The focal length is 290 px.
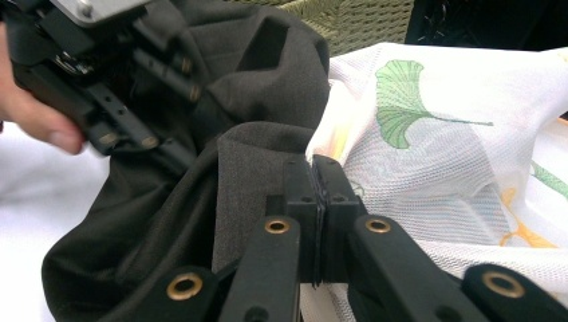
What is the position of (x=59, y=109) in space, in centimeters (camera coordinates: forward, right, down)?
(16.9, -13.1, -3.0)

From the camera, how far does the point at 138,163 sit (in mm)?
195

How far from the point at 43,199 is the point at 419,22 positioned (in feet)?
5.29

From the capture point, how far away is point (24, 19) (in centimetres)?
14.5

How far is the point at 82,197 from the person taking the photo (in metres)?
0.28

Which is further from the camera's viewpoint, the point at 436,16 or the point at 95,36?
the point at 436,16

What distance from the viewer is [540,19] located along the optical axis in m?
1.27

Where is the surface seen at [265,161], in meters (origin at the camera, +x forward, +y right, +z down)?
(0.138, -0.008, 0.000)

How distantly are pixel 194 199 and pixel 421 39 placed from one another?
1671 millimetres

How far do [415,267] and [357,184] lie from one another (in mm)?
108

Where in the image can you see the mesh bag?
[436, 167]

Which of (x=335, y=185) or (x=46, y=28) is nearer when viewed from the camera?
(x=335, y=185)

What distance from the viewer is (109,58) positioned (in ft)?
0.57

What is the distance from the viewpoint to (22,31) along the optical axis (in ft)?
0.48

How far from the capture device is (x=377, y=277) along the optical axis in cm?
5.8

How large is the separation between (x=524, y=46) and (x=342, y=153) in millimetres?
1731

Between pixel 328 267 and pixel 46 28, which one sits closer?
pixel 328 267

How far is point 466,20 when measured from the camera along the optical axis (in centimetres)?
155.7
